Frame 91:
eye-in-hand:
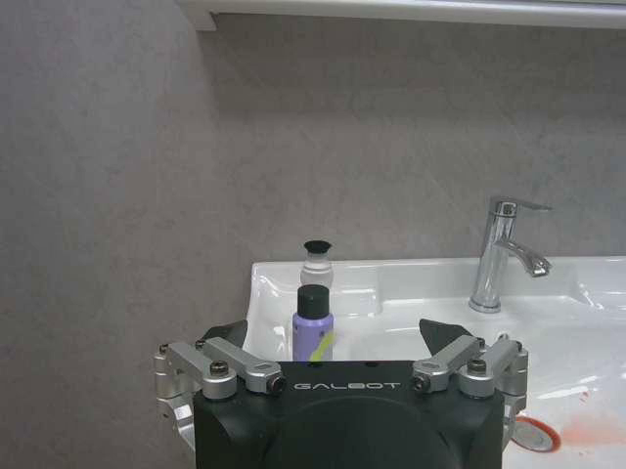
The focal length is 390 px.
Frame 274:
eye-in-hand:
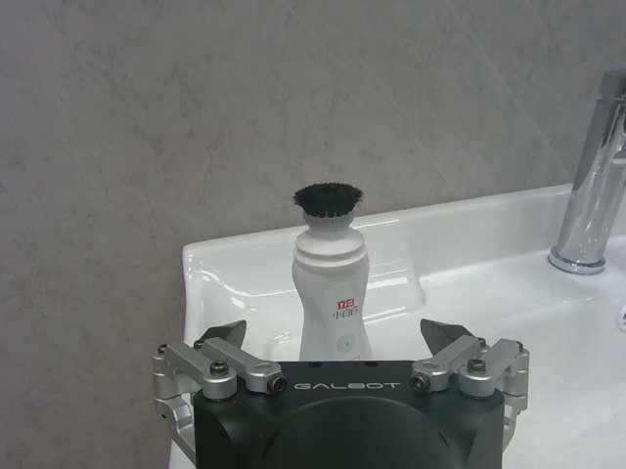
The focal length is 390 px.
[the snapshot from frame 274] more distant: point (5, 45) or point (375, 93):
point (375, 93)
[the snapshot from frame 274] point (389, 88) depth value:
36.9 cm
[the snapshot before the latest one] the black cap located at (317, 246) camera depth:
49.6 cm
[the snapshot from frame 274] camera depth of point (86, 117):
31.4 cm
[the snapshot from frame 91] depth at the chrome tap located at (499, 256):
61.4 cm
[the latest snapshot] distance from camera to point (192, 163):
34.8 cm
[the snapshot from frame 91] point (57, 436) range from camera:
72.7 cm
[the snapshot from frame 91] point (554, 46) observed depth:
61.7 cm
